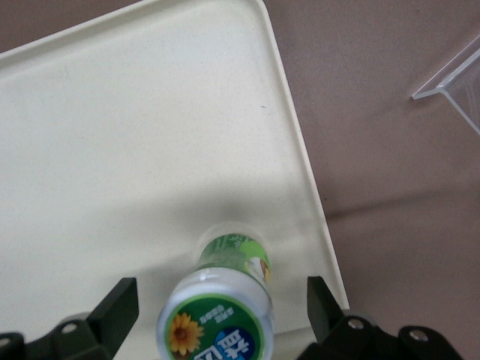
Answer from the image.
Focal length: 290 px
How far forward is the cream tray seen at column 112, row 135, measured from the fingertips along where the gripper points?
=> 6.6 centimetres
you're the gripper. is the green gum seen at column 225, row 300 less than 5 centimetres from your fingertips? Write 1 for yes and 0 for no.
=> 1
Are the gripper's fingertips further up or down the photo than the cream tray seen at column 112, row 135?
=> Down
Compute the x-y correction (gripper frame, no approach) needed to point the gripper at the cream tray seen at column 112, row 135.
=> Left by 8.6 centimetres, then up by 7.9 centimetres
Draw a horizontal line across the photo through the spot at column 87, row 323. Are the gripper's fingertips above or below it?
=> Above
